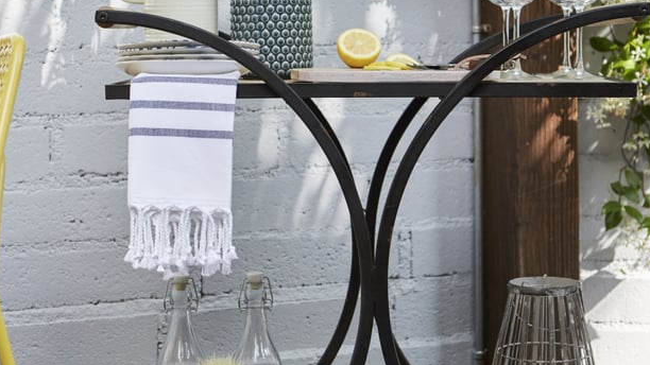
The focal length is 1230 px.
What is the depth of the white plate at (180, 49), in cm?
184.9
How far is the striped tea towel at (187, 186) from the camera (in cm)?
178.8
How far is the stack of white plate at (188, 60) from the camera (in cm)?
184.4
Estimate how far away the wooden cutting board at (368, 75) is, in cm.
182.8
